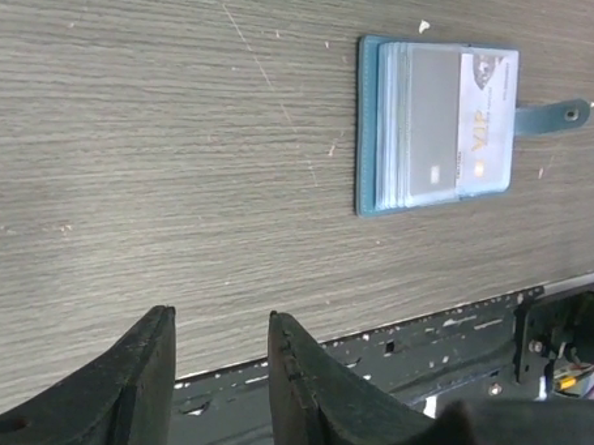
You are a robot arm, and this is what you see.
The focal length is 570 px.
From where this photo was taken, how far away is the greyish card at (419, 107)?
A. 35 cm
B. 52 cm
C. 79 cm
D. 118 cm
A. 35 cm

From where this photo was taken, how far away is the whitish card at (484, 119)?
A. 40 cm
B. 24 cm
A. 40 cm

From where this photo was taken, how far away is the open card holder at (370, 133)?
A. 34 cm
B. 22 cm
A. 34 cm

